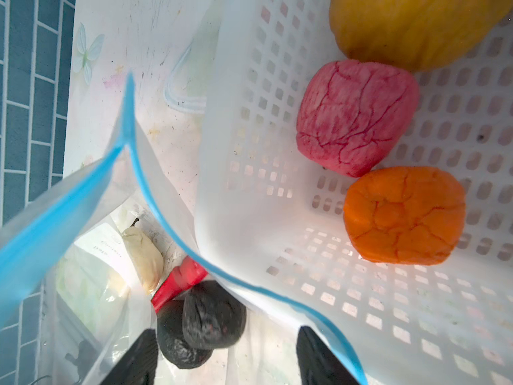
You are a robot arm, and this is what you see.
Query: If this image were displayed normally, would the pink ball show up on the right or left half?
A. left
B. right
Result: B. right
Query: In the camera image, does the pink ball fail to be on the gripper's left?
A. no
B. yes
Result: B. yes
